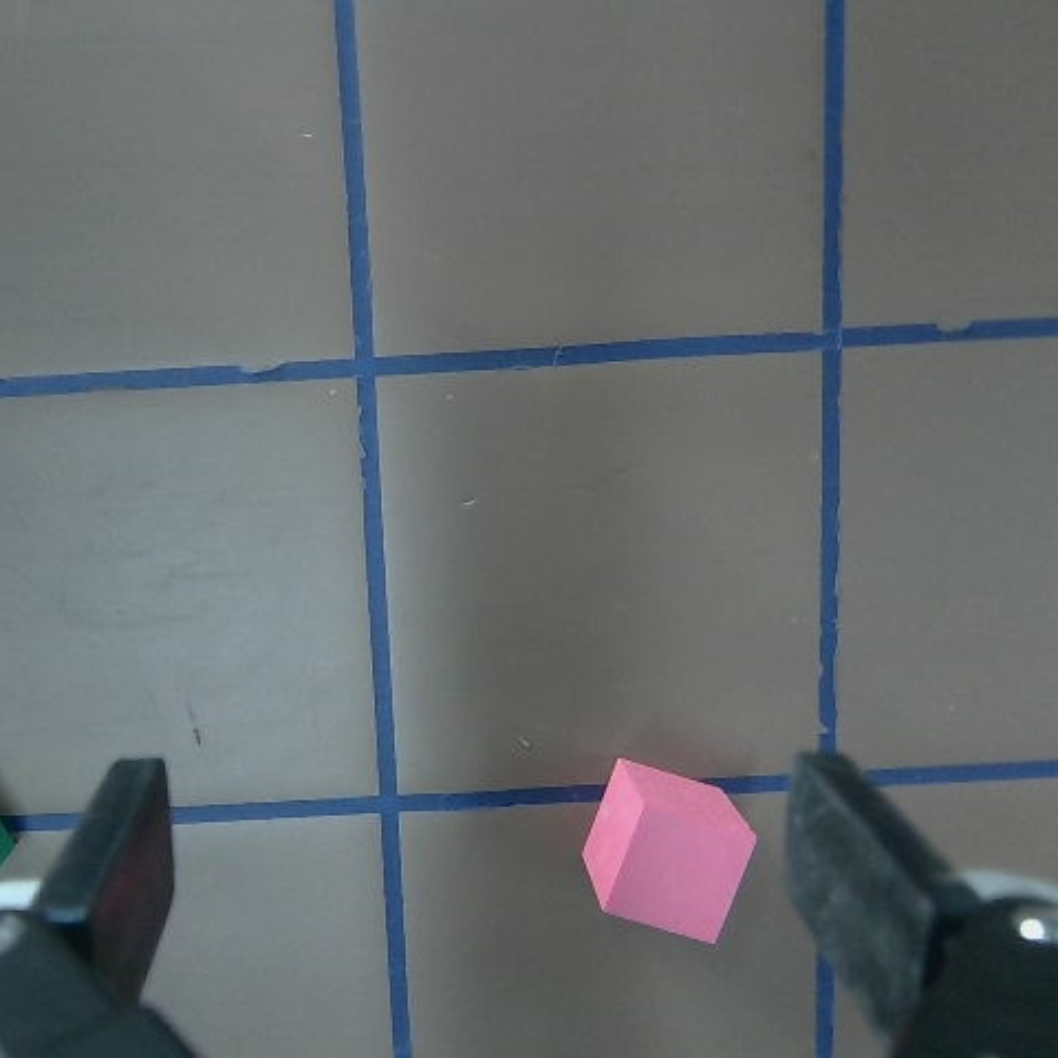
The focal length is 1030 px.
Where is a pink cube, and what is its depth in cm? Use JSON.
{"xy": [666, 849], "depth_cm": 49.6}
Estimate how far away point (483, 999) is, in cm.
58.3
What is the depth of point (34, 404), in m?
0.53
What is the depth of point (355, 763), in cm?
56.1
